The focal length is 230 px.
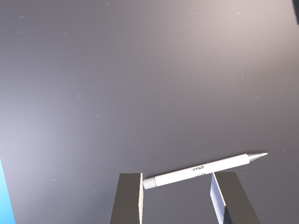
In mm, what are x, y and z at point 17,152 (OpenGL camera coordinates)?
(-130, -40, -232)

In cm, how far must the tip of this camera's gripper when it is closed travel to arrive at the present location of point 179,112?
12.1

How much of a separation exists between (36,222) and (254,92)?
0.851 feet

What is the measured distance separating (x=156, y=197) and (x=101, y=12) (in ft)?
0.62

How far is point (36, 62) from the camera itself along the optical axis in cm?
21.9

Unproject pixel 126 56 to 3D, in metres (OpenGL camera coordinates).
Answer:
(-0.022, 0.052, -0.221)

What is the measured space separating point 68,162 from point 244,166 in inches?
7.05

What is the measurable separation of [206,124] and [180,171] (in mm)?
54

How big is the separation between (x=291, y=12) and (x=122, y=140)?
20.0cm

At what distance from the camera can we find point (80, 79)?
223mm

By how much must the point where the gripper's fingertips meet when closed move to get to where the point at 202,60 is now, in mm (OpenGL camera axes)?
(37, 85, -107)

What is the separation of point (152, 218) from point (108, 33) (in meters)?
0.19

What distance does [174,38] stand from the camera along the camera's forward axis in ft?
0.72

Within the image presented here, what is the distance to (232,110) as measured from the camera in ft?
0.76

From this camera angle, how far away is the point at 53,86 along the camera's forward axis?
22.3 cm

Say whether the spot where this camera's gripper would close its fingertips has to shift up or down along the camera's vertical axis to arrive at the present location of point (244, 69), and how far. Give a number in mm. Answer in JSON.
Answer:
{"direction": "up", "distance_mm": 76}

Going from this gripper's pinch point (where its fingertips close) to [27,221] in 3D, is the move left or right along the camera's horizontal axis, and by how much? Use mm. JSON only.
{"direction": "left", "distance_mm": 140}

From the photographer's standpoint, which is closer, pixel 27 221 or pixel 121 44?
pixel 121 44

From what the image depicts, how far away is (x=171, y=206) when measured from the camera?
0.25m

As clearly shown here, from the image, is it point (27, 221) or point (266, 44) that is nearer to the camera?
point (266, 44)

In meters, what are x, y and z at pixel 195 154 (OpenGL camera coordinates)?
(0.047, -0.043, -0.238)

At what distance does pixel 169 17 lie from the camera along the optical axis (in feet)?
0.71

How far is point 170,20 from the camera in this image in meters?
0.22

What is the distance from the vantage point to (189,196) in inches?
9.68
